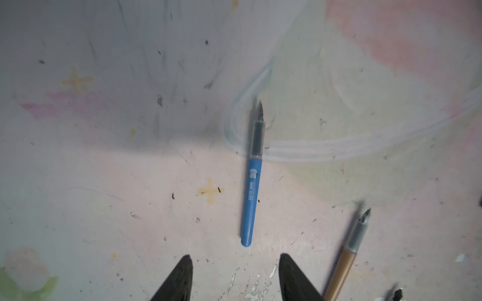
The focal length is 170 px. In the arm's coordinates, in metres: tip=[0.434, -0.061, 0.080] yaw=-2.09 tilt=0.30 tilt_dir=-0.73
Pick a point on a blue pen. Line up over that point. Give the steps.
Blue pen: at (250, 198)
Where the gripper would land: (228, 207)
Gap right in the image ≈ 0.020 m
Gap up in the image ≈ 0.011 m
Image right, in the arm's axes = (cos(yaw), sin(yaw)) = (cos(-2.09), sin(-2.09)) = (-0.496, -0.868)
Image up, in the arm's axes = (-sin(yaw), cos(yaw)) = (0.868, -0.496)
Move = gap right × image right + gap up × image up = 0.020 × (-0.496, -0.868) + 0.011 × (0.868, -0.496) = (0.000, -0.023) m
New position = tip + move = (0.434, -0.061) + (0.000, -0.023) = (0.434, -0.084) m
Length of the move = √(0.000² + (-0.023)²) = 0.023 m
Lined up before the move (within 0.02 m)? 0.023 ≥ 0.02, so no
